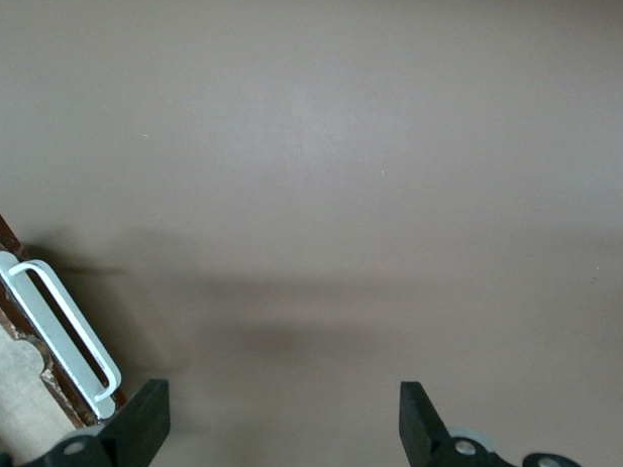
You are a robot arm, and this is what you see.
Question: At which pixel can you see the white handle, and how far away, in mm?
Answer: (61, 333), 424 millimeters

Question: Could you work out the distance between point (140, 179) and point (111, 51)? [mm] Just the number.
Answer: 173

